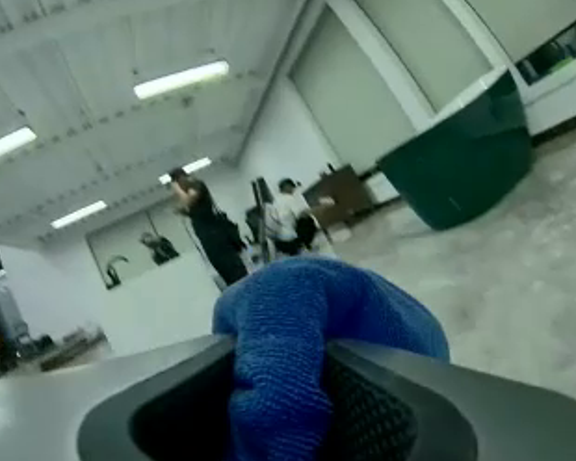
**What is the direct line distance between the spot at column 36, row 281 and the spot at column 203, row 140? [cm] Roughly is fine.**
It comes to 460cm.

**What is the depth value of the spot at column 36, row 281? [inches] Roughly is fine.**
Approximately 182in.

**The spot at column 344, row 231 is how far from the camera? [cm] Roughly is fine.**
I'd say 342cm.

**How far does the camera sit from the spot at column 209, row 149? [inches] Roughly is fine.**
That's 210in.

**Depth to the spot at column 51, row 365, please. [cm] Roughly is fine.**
It's about 380cm away.

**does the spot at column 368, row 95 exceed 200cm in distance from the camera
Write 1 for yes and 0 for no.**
1

